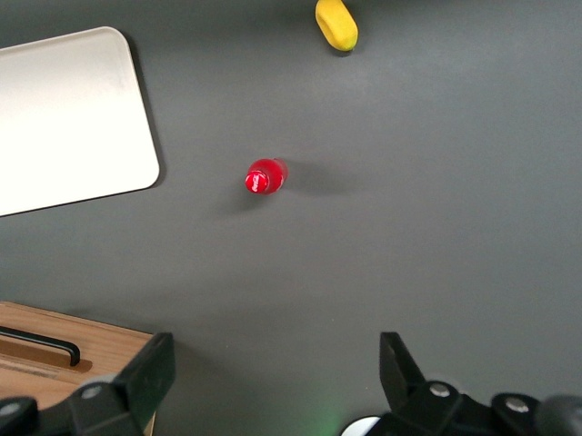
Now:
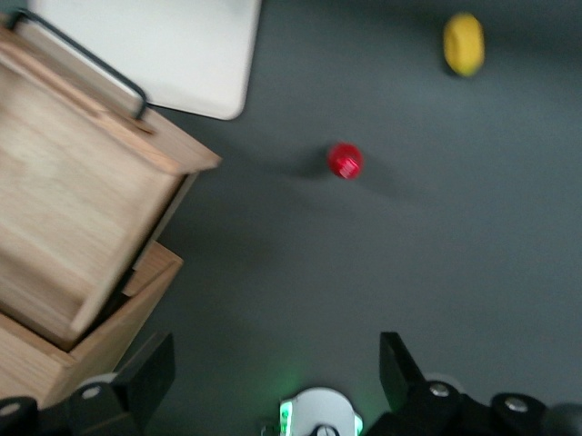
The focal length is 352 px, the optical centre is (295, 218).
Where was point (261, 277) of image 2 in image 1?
[250, 325]
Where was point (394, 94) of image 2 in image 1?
[296, 95]
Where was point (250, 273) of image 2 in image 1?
[238, 326]
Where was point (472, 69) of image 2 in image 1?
[355, 40]
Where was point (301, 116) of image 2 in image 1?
[219, 153]
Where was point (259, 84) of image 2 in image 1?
[168, 140]
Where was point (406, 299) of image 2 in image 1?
[405, 289]
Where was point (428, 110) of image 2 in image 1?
[336, 96]
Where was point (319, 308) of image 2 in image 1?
[322, 334]
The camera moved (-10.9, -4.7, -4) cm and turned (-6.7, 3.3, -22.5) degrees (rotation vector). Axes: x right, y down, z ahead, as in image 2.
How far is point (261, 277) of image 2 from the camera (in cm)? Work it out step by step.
Same point in image 1: (250, 325)
Lens distortion: small
With the camera's turn undone = (250, 325) rotated by (6.7, -3.3, 22.5) degrees = (202, 255)
Disparity in x = 202 - 261 = -59 px
Pixels from centre = 202 - 295 = -93 px
Depth = (focal length · move right - pixels from centre · move ahead) / disparity = (352 · (-10.9) - (-93) · (-4)) / (-59) = (-3836.8 - 372) / (-59) = -4208.8 / (-59) = 71.3 cm
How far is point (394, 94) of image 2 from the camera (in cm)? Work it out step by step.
Same point in image 1: (296, 95)
Lens distortion: small
With the camera's turn undone = (296, 95) rotated by (6.7, -3.3, 22.5) degrees = (333, 54)
Disparity in x = 333 - 394 = -61 px
Pixels from centre = 333 - 295 = 38 px
Depth = (focal length · move right - pixels from centre · move ahead) / disparity = (352 · (-10.9) - 38 · (-4)) / (-61) = (-3836.8 - (-152)) / (-61) = -3684.8 / (-61) = 60.4 cm
